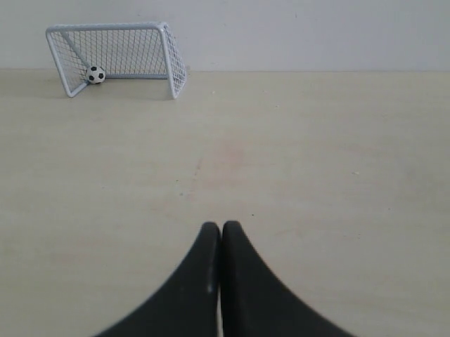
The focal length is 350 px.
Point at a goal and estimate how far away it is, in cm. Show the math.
Location: (113, 29)
Opposite edges: (55, 64), (181, 59)
Apparent size = √((181 − 55)² + (64 − 59)²) = 126 px
Physical size ≈ 21.3 cm
Distance from the camera = focal length × physical size ÷ apparent size = 350 × 21.3 ÷ 126 = 59.2 cm
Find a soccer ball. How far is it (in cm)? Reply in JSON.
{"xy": [95, 74], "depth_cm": 66.8}
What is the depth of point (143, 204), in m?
0.389
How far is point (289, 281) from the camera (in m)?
0.299
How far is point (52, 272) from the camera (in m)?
0.326
